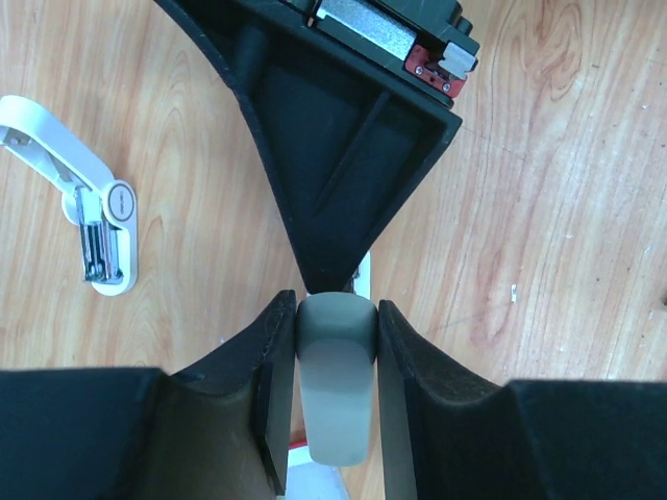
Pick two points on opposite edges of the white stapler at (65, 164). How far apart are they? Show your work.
True span ≈ 10.6 cm
Edges: (24, 98), (136, 278)
Span in the image = sqrt((136 - 24)^2 + (278 - 98)^2) = 212 px
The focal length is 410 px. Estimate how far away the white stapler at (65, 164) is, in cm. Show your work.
Depth = focal length * true span / span in the image = 410 * 10.6 / 212 = 20.5 cm
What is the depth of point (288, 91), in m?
0.124
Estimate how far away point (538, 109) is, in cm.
20.2
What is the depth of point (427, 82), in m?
0.118
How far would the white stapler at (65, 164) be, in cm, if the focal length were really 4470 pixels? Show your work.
Depth = focal length * true span / span in the image = 4470 * 10.6 / 212 = 223.5 cm
